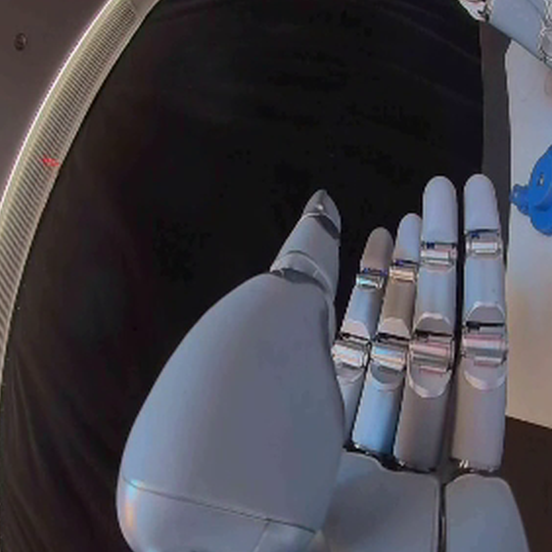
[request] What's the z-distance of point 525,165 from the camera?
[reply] 7.2 inches
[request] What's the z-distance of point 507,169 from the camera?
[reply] 8.5 inches
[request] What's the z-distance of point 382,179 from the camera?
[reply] 23.6 inches
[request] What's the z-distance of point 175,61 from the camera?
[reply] 36.7 inches
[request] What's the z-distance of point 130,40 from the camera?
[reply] 44.0 inches
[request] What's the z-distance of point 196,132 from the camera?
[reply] 30.7 inches
